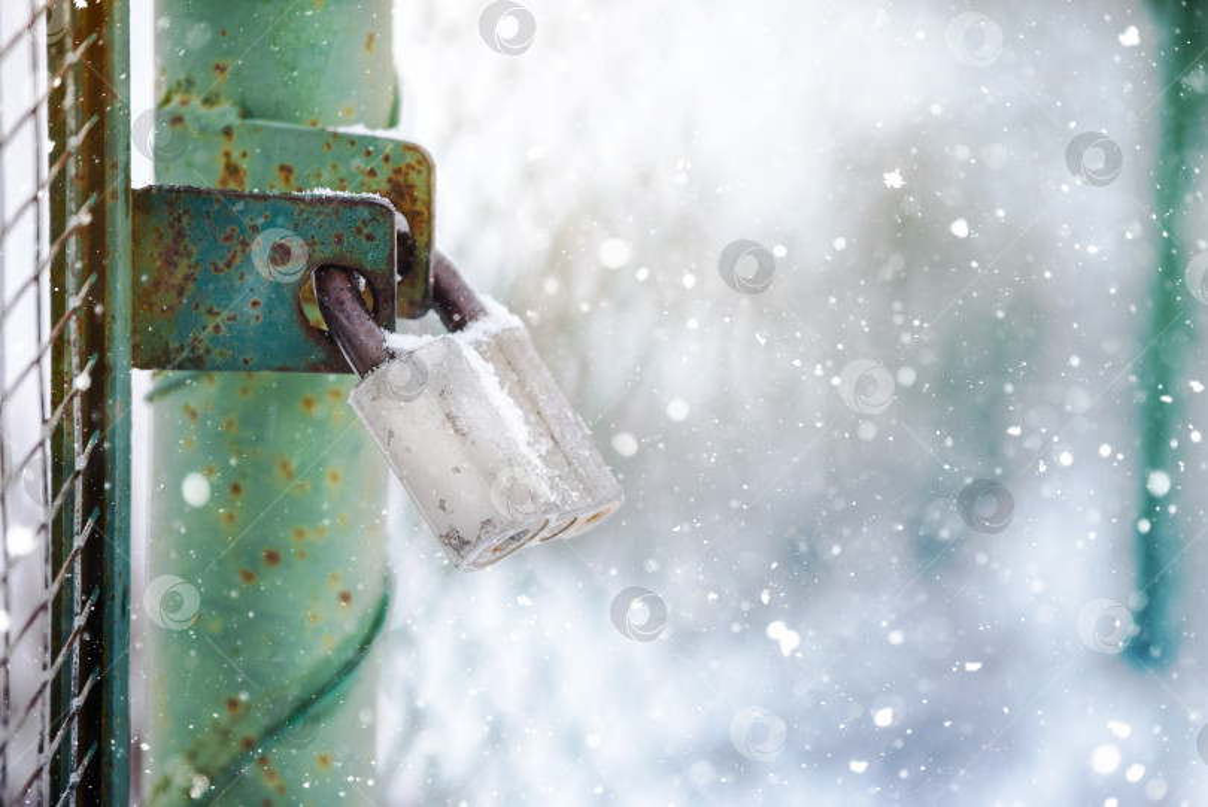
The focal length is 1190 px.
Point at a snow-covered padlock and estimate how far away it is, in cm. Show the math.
Position in the image: (470, 424)
Edges: (336, 269), (565, 534)
Size in pixels = √((565 - 336)² + (534 - 269)²) = 350 px
Real size ≈ 7.3 cm
Depth = focal length · real size / size in pixels = 1190 · 7.3 / 350 = 24.8 cm
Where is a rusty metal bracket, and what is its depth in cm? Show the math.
Position in the image: (302, 170)
Edges: (155, 117), (430, 218)
Size in pixels = √((430 - 155)² + (218 - 117)²) = 293 px
Real size ≈ 7.2 cm
Depth = focal length · real size / size in pixels = 1190 · 7.2 / 293 = 29.2 cm
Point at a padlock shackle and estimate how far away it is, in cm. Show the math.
Position in the image: (349, 319)
Edges: (322, 266), (373, 369)
Size in pixels = √((373 - 322)² + (369 - 266)²) = 115 px
Real size ≈ 2.5 cm
Depth = focal length · real size / size in pixels = 1190 · 2.5 / 115 = 25.9 cm
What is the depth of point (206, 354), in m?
0.27
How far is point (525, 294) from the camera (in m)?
0.38
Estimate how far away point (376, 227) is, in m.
0.27
